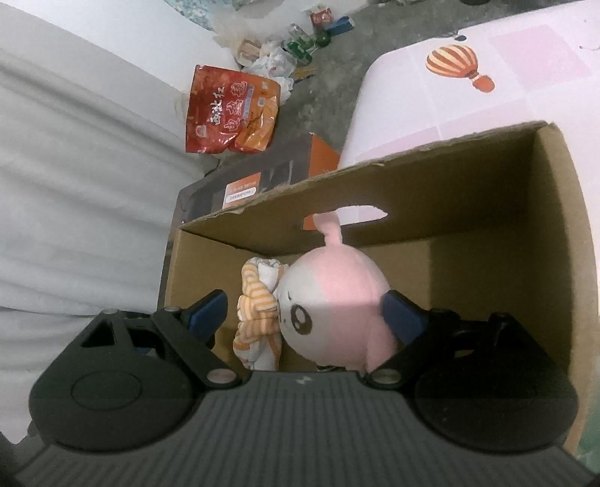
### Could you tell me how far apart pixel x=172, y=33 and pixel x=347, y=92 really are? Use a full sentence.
distance from pixel x=172, y=33 to pixel x=347, y=92 is roughly 0.930 m

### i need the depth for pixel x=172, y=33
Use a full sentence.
The distance between the lens and pixel x=172, y=33 is 1.015 m.

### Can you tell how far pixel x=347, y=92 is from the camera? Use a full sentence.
The camera's distance to pixel x=347, y=92 comes out to 1.045 m.

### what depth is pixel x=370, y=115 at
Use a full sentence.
The z-distance from the camera to pixel x=370, y=115 is 0.326 m.

